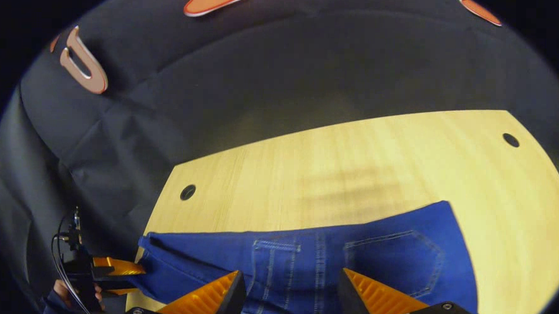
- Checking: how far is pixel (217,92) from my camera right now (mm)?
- ~405mm
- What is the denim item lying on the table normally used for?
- It is normally worn as clothing on the legs.
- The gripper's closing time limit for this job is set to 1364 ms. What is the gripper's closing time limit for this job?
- 1364 ms
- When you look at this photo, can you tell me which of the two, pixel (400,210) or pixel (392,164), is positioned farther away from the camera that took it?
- pixel (392,164)
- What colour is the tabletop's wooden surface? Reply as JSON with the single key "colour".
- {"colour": "light yellow-brown"}
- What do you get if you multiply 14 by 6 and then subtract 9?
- The result is 75.
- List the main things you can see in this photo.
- Blue jeans, a wooden tabletop, black fabric, orange gripper fingers
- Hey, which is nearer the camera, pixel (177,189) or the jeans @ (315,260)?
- the jeans @ (315,260)
